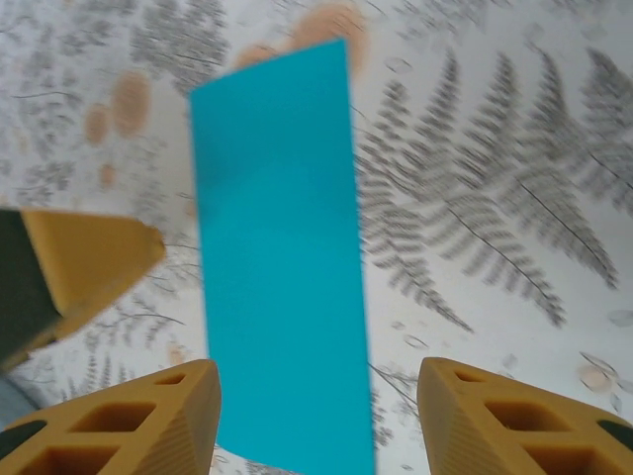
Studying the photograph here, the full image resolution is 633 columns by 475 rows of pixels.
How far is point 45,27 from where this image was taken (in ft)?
0.995

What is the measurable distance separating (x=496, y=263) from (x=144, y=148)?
0.693 feet

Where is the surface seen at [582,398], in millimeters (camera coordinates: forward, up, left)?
(125, -52, -86)

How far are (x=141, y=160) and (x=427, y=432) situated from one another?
0.228 m

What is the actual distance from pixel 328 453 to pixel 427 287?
0.094 meters

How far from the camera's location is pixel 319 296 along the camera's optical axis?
178 millimetres

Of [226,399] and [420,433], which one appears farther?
[226,399]

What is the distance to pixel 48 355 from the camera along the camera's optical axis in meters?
0.335

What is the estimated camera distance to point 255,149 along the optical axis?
0.635ft

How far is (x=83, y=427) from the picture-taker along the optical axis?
2.56 inches

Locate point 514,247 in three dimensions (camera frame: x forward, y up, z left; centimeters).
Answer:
(13.4, -0.4, -6.8)

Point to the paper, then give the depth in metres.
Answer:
(282,257), 0.189 metres

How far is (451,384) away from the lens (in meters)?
0.076

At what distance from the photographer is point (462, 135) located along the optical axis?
5.53 inches

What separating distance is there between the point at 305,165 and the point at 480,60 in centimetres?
8.1

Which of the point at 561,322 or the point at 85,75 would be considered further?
the point at 85,75

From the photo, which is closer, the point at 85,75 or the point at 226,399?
the point at 226,399

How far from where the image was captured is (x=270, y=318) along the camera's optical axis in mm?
195
